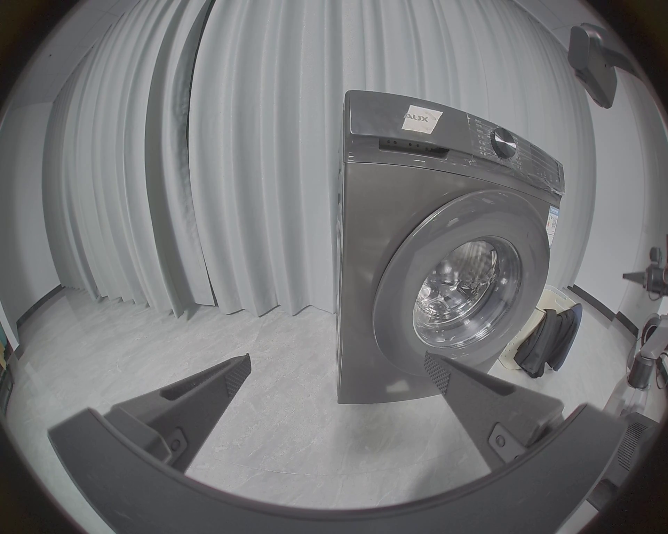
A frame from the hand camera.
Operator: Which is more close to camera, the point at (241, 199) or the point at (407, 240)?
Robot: The point at (407, 240)
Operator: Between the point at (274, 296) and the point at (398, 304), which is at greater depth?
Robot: The point at (274, 296)
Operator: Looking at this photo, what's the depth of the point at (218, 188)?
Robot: ~747 millimeters
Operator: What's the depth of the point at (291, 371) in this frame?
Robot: ~682 millimeters
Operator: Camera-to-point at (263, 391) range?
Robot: ~582 millimeters
